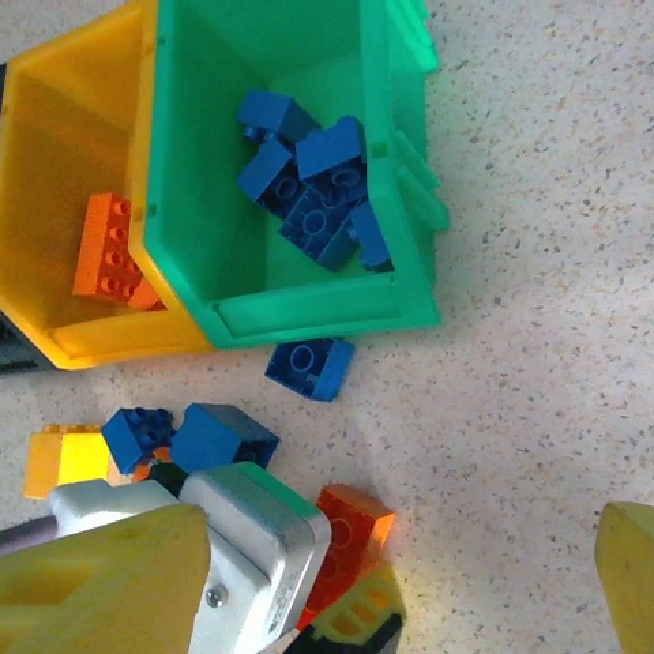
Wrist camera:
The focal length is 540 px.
### Is the green container at (x=329, y=47) sitting left or right of the yellow bin at (x=74, y=136) in the photo?
right

### With the green container at (x=329, y=47) as the reference, is the separate blue brick at (x=307, y=367) down or up on screen?
down

### When the separate blue brick at (x=307, y=367) is moved to the yellow bin at (x=74, y=136), is the motion up or down in the image?
up

